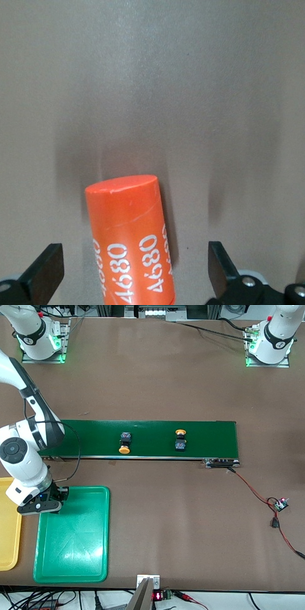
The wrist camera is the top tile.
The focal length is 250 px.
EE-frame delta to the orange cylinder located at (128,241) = Left by 0.1 in, up by 0.6 in, back by 0.9 in
